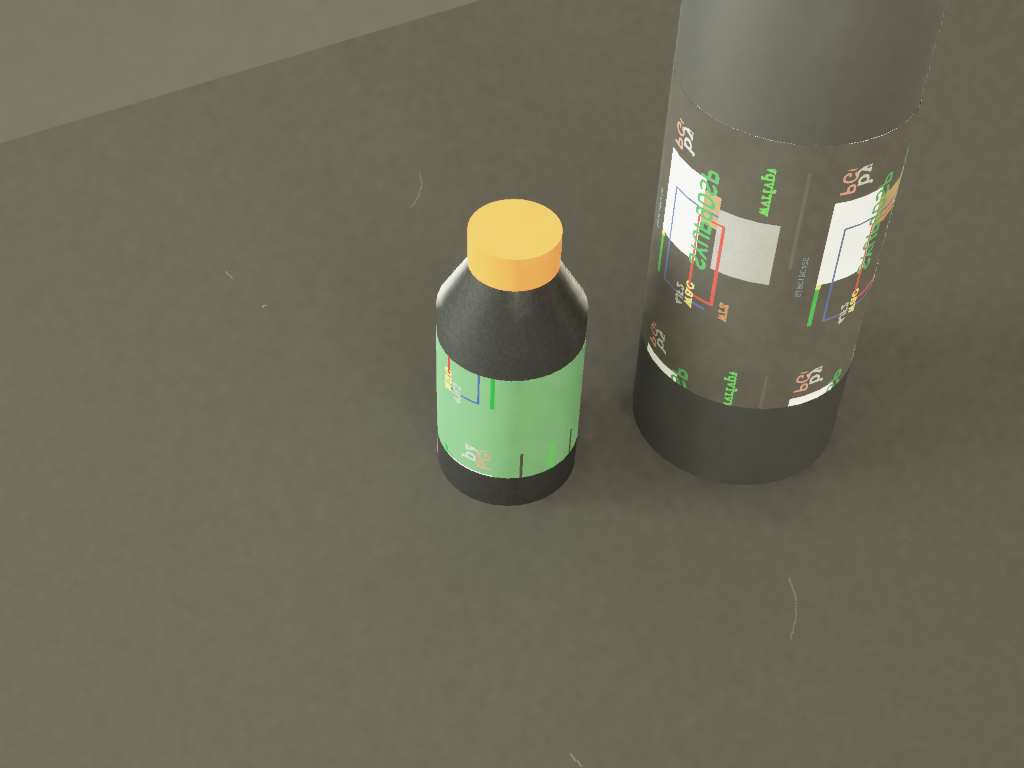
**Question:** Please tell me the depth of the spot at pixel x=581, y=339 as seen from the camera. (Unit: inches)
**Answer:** 19.2 inches.

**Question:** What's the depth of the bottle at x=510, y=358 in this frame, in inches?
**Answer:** 18.6 inches.

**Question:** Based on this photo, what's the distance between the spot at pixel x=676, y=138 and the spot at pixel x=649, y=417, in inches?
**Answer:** 4.7 inches.

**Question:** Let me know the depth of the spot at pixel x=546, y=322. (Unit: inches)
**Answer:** 18.6 inches.

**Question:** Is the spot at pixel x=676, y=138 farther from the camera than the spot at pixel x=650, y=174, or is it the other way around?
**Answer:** The spot at pixel x=650, y=174.

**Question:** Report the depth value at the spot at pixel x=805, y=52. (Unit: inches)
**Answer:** 16.0 inches.

